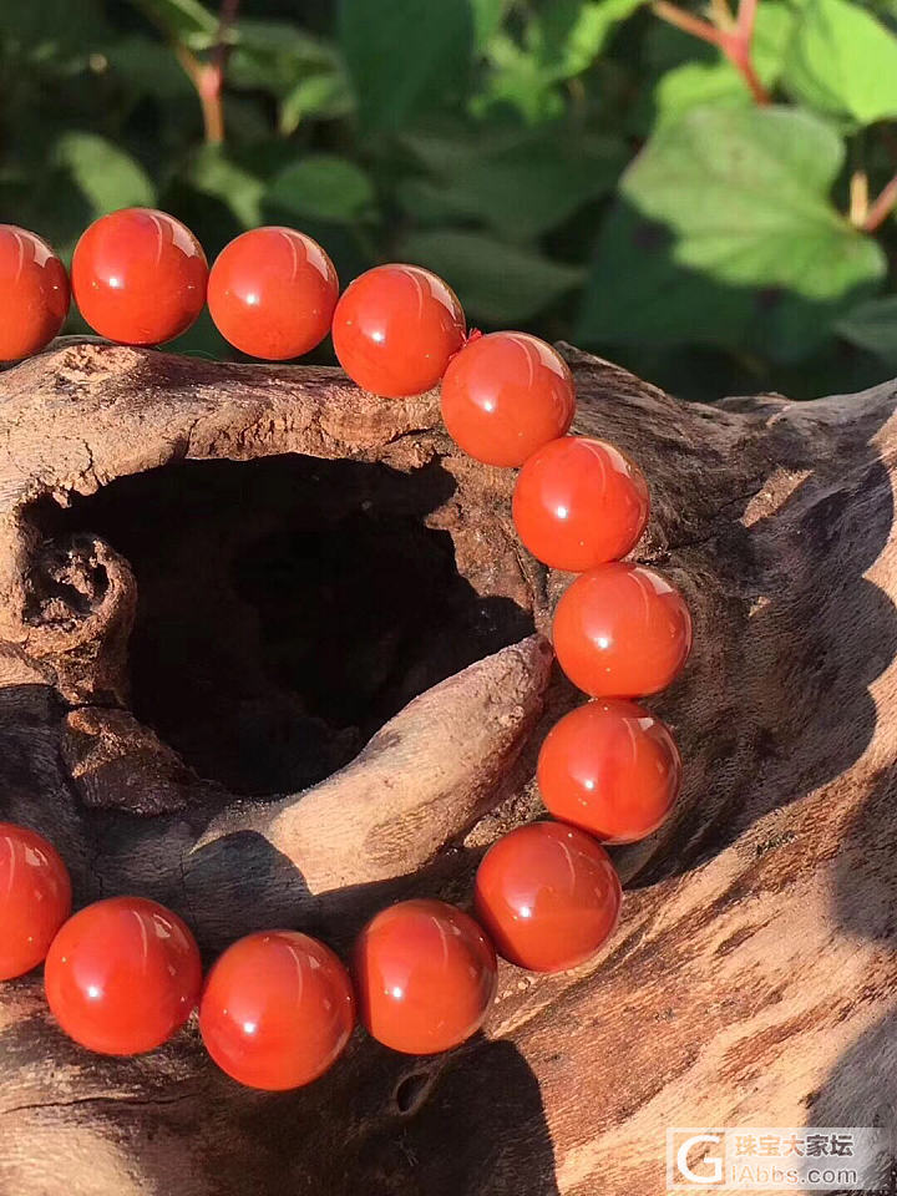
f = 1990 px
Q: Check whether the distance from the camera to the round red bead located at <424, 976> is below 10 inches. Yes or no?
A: Yes.
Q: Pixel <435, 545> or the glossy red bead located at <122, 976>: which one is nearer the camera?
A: The glossy red bead located at <122, 976>.
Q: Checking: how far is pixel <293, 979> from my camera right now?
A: 6.2 inches.
